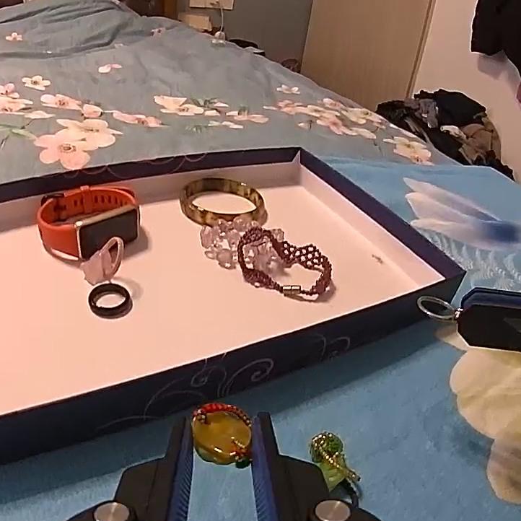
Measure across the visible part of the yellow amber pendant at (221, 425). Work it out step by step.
True span ≈ 1.8 cm
Opposite edges: (220, 465), (222, 403)
Span in pixels = √((222 − 220)² + (465 − 403)²) = 62 px
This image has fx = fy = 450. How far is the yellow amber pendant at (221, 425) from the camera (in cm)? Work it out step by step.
Depth = focal length × true span / span in pixels = 450 × 1.8 / 62 = 13.1 cm
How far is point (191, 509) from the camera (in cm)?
15.6
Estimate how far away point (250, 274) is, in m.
0.261
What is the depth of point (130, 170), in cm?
30.2
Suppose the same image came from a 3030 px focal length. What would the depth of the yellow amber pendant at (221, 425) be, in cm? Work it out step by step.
Depth = focal length × true span / span in pixels = 3030 × 1.8 / 62 = 88.0 cm
